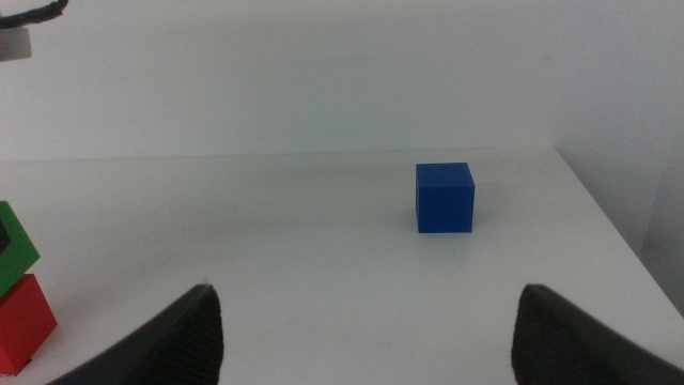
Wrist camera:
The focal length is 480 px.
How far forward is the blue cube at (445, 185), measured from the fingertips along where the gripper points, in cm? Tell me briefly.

Approx. 30.8 centimetres.

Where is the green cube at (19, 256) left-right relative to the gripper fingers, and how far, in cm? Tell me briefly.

Roughly 22.6 centimetres to the left for the green cube at (19, 256).

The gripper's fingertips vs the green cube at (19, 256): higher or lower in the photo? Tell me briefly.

The gripper's fingertips are lower in the photo.

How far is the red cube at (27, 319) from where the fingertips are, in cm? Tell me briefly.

32.4 centimetres from the fingertips.

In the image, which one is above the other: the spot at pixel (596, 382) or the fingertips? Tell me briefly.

In the image, the fingertips are above the spot at pixel (596, 382).

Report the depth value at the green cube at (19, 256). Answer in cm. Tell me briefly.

Its depth is about 33.2 centimetres.

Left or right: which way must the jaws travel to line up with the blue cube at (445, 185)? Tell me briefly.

Right, that's it.

